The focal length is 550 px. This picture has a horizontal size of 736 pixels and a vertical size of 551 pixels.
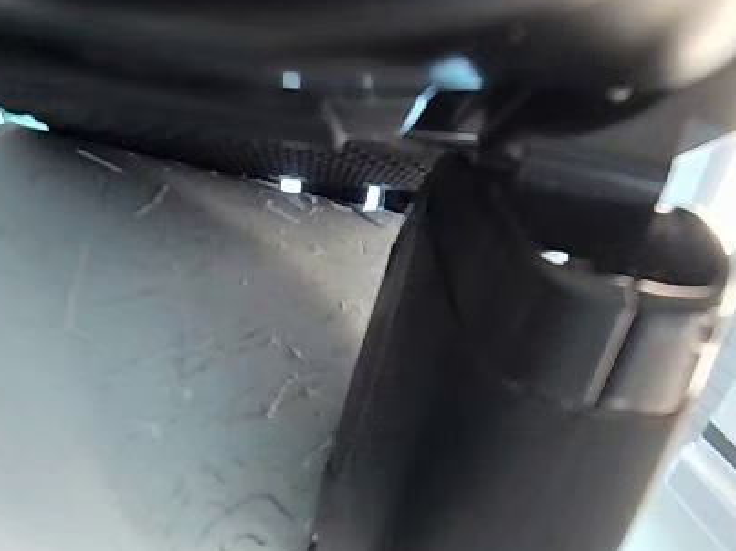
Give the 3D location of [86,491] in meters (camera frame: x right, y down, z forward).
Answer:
(-0.040, 0.031, 0.076)

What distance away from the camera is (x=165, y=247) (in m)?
0.085

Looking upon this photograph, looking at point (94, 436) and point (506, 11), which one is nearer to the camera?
point (506, 11)

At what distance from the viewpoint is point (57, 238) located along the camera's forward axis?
0.080 meters

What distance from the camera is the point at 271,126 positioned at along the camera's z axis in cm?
6.1

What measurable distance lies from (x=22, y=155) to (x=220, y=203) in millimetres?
28

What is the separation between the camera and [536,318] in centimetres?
5.1

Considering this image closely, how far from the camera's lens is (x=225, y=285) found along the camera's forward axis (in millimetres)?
86

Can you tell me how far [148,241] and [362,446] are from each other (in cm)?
4.5

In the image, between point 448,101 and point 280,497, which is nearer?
point 448,101

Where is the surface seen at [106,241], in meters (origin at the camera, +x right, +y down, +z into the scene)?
(-0.039, -0.005, 0.082)

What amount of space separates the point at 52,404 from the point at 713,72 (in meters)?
0.089

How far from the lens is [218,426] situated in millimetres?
80

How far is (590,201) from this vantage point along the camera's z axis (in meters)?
0.060

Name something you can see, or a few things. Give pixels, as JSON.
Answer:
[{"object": "cup", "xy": [136, 391]}]

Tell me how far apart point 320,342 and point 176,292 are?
2.3 centimetres

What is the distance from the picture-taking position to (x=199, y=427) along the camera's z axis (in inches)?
3.14
